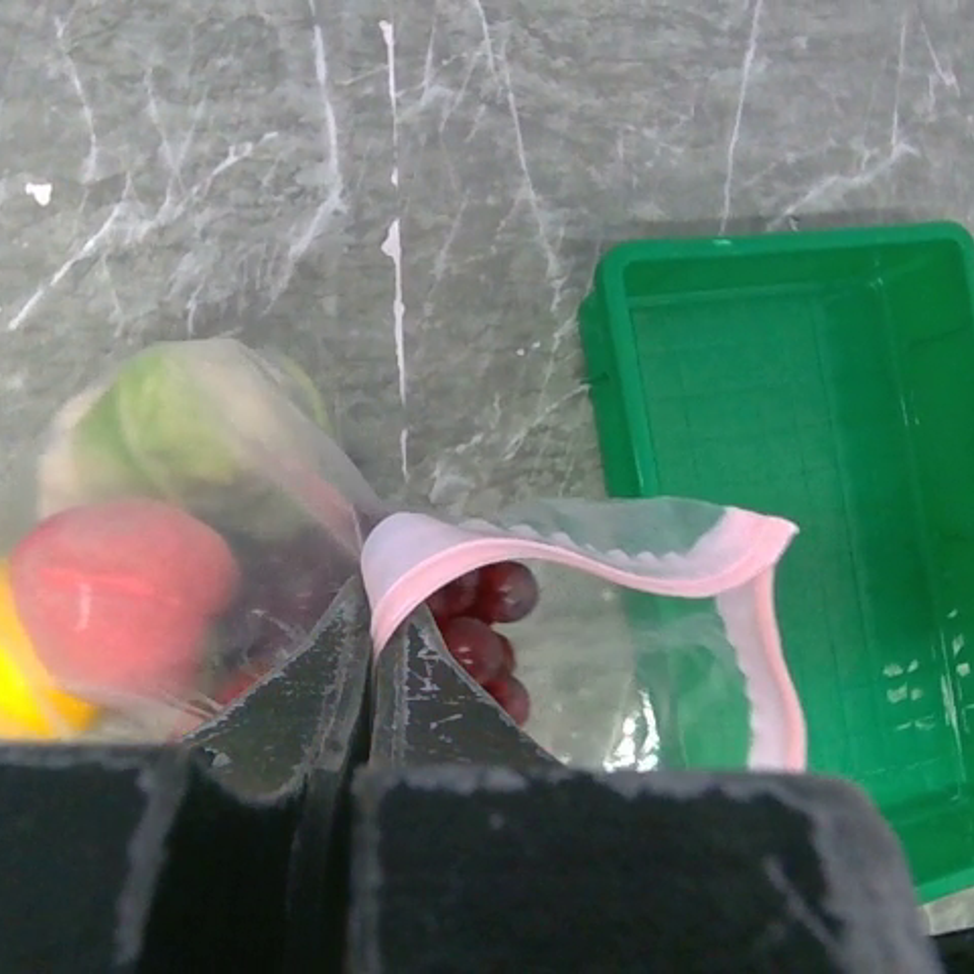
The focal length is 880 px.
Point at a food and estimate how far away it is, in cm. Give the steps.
Pixel: (124, 577)
Opposite edges: (19, 613), (237, 588)
Apparent size = √((237 - 19)² + (613 - 588)²) = 219 px
Physical size ≈ 7.2 cm
Distance = focal length × physical size / apparent size = 880 × 7.2 / 219 = 28.9 cm
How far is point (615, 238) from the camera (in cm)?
51.2
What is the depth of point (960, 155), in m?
0.591
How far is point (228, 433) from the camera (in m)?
0.311
